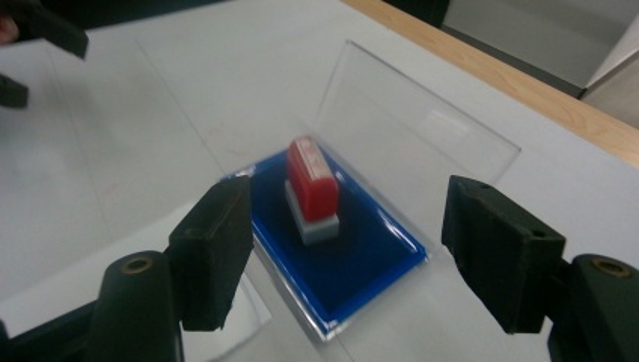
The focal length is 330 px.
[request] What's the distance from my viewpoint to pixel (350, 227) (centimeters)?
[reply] About 21.8 cm
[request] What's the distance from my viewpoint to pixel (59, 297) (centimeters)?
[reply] About 19.4 cm
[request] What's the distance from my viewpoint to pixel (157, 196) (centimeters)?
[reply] About 25.2 cm
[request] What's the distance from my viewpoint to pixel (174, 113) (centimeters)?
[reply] About 31.8 cm
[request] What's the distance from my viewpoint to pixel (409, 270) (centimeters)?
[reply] About 20.1 cm
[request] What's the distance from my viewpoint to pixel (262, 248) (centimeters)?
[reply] About 21.1 cm
